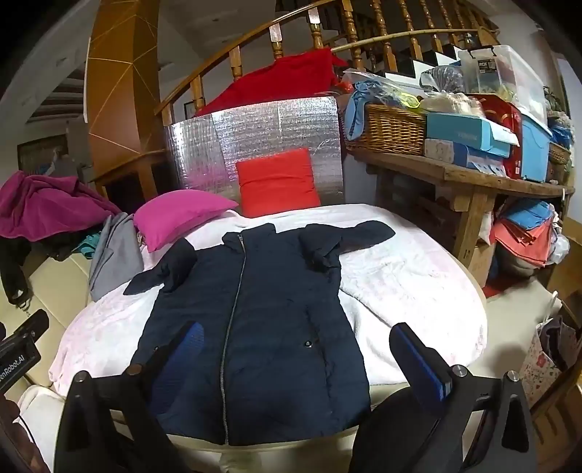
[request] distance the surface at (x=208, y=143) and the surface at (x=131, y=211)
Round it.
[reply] My estimate is 57 centimetres.
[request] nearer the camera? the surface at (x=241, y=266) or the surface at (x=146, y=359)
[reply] The surface at (x=146, y=359), it seems.
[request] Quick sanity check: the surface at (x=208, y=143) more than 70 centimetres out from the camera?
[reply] Yes.
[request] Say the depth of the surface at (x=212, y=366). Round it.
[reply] Roughly 34 centimetres.
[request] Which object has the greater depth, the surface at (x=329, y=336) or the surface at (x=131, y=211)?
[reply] the surface at (x=131, y=211)
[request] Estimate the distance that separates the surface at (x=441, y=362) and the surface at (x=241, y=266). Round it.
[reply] About 58 centimetres apart.
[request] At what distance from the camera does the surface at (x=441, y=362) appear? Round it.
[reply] Its depth is about 7 centimetres.
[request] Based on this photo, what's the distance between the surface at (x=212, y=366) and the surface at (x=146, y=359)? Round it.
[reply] I'd say 16 centimetres.
